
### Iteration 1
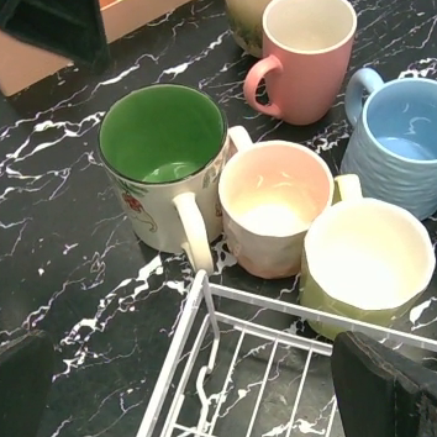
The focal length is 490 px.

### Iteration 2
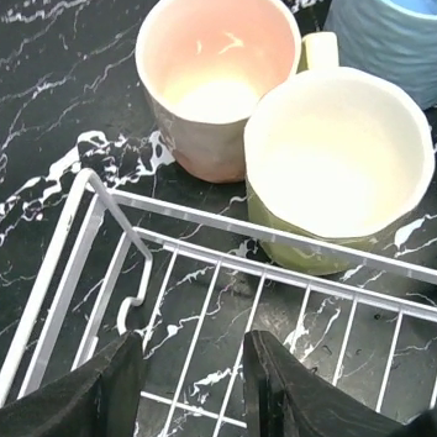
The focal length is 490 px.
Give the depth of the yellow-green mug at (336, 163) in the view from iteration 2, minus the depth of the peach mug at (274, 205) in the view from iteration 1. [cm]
-20.9 cm

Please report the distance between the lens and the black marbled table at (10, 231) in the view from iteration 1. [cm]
Approx. 47.6 cm

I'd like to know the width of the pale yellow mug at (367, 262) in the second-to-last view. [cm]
Approx. 8.3 cm

